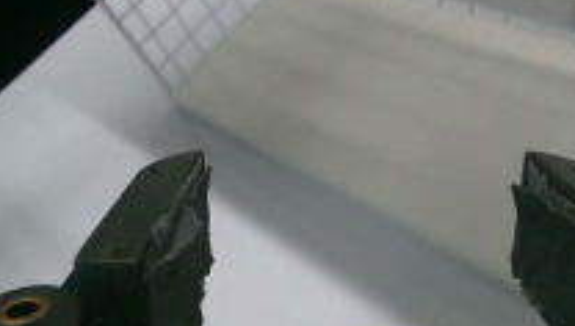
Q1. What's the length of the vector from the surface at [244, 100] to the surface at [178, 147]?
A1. That's roughly 6.4 cm.

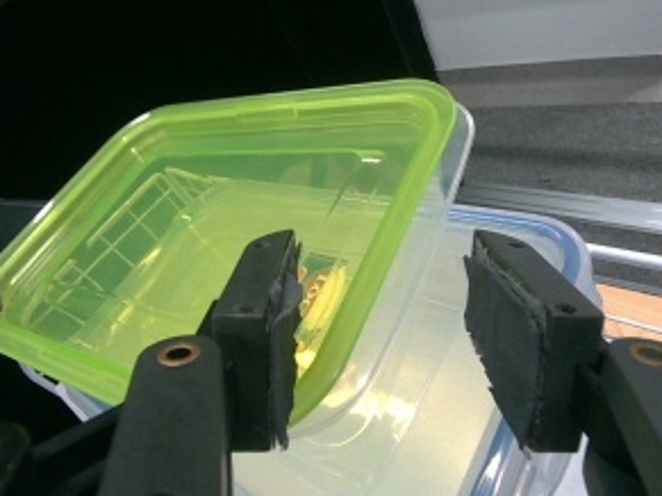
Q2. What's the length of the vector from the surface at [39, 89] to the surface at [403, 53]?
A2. That's roughly 112.7 cm.

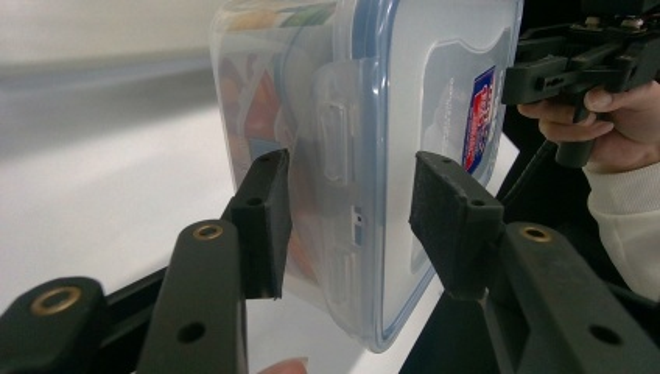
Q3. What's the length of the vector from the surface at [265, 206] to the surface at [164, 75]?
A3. That's roughly 21.6 cm.

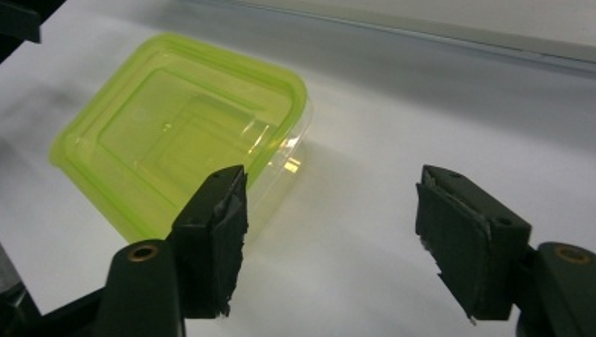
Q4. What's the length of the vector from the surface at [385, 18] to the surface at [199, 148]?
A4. That's roughly 14.8 cm.

